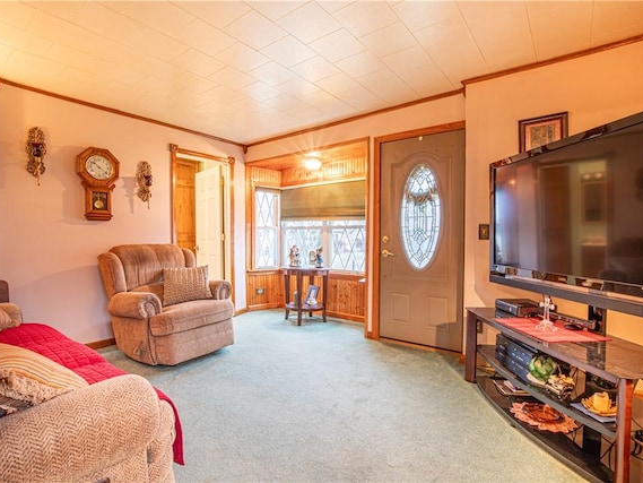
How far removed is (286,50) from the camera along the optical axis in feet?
7.54

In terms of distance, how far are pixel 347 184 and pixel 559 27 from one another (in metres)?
2.71

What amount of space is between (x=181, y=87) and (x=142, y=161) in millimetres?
1135

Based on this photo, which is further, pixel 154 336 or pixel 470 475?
pixel 154 336

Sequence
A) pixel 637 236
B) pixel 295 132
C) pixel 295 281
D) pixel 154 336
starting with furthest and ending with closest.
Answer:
1. pixel 295 281
2. pixel 295 132
3. pixel 154 336
4. pixel 637 236

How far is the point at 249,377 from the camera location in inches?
101

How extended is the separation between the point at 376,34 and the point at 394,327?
8.76 ft

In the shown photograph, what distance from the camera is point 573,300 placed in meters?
1.78

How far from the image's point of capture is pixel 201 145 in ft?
13.8

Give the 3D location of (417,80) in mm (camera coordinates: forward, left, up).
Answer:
(2835, -832, 1393)

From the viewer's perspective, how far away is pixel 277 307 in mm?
5090

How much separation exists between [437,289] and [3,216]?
13.0 feet

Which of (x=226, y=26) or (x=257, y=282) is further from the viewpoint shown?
(x=257, y=282)

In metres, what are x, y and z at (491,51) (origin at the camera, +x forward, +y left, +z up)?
(2.37, -1.22, 1.37)

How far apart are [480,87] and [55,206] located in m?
3.98

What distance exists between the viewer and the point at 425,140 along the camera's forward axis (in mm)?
3256

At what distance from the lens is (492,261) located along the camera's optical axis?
2.50 meters

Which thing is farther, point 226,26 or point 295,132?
point 295,132

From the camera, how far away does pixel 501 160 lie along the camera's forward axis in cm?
251

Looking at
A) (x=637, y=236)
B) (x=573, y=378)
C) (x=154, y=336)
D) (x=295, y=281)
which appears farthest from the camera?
(x=295, y=281)

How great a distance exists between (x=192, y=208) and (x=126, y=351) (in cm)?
298

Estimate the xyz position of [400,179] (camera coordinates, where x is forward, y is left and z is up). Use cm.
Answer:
(344, -83, 65)

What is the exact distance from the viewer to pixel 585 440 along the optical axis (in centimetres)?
172
